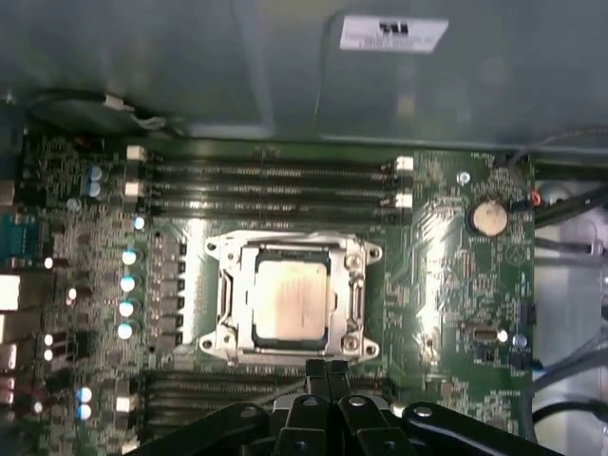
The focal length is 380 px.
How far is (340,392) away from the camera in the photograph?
126 millimetres

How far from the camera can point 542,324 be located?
23.4 cm

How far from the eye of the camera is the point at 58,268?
0.215 m

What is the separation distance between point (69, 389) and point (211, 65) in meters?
0.195

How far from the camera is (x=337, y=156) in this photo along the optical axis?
221mm

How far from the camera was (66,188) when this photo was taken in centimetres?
21.9

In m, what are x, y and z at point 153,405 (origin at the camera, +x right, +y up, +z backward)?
(-0.083, -0.097, -0.210)

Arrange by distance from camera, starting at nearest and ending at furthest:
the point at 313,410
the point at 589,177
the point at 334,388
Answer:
the point at 313,410 → the point at 334,388 → the point at 589,177

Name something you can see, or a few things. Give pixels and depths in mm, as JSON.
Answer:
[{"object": "cpu cover", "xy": [356, 300], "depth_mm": 213}, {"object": "coin cell battery", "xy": [487, 217], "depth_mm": 216}]

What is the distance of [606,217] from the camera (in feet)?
0.788

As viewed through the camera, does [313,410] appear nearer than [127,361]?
Yes

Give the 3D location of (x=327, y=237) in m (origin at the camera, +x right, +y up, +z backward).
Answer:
(0.015, -0.003, -0.218)

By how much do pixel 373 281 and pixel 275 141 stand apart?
0.330 ft

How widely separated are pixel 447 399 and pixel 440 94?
0.553 feet

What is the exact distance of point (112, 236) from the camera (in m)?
0.218

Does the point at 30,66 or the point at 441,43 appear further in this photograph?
the point at 30,66

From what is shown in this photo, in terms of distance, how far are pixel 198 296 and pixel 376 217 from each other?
11.3 centimetres

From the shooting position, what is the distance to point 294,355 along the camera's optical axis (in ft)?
0.697
